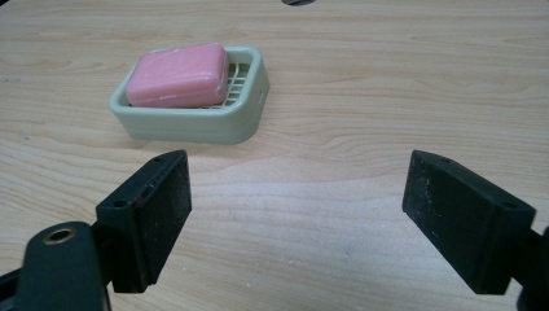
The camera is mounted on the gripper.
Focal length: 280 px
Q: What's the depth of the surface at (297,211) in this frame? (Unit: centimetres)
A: 18.4 centimetres
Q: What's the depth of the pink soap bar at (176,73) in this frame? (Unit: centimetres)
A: 21.8 centimetres
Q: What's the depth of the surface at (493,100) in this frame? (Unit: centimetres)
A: 21.3 centimetres
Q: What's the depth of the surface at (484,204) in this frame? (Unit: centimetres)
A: 6.7 centimetres
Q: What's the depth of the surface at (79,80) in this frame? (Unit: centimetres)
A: 31.6 centimetres
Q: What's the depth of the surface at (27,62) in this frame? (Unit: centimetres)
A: 36.2 centimetres
